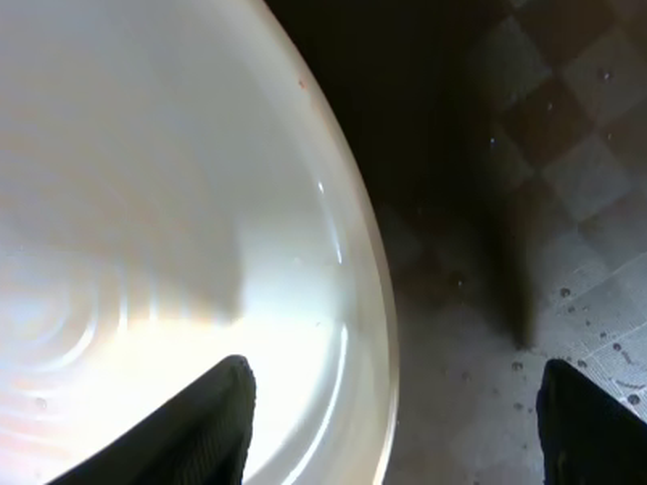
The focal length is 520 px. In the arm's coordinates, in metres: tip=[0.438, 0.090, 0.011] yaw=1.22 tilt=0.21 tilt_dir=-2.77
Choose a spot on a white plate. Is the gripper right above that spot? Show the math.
White plate: at (131, 236)
Spot straight below the gripper: (401, 343)
Gap right in the picture ≈ -0.058 m
Gap up in the picture ≈ 0.020 m
Picture right, in the arm's axes = (cos(yaw), sin(yaw)) = (cos(1.22), sin(1.22)) = (0.344, 0.939)
Picture up, in the arm's axes = (-sin(yaw), cos(yaw)) = (-0.939, 0.344)
Move = gap right * picture right + gap up * picture up = -0.058 * (0.344, 0.939) + 0.020 * (-0.939, 0.344) = (-0.039, -0.048) m
Target = tip + move = (0.438, 0.090) + (-0.039, -0.048) = (0.399, 0.042) m
Distance to move = sqrt((-0.039)^2 + (-0.048)^2) = 0.062 m
Lined up (within 0.02 m)? 0.062 >= 0.02, so no
